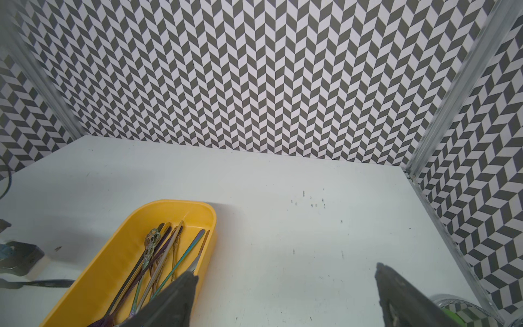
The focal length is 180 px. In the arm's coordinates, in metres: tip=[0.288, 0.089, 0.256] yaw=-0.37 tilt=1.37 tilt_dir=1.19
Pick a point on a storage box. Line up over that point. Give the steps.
Storage box: pixel (118, 254)
Where the gripper would land: below the picture
Offset right in the picture ≈ -0.262 m
Offset up in the picture ≈ 0.122 m
Picture right, in the arm's axes = (cos(yaw), sin(yaw)) = (cos(-0.37), sin(-0.37)) = (0.932, -0.362)
Picture up, in the arm's axes = (-sin(yaw), cos(yaw)) = (0.362, 0.932)
Move = offset right * picture right + offset up * picture up = -0.262 * (0.932, -0.362) + 0.122 * (0.362, 0.932) = (-0.200, 0.209) m
New position = tip + move = (0.288, 0.089) + (-0.200, 0.209) = (0.088, 0.298) m
Distance to move = sqrt((-0.200)^2 + 0.209^2) = 0.289 m
Lined up before the move (within 0.02 m)? 0.289 >= 0.02, so no
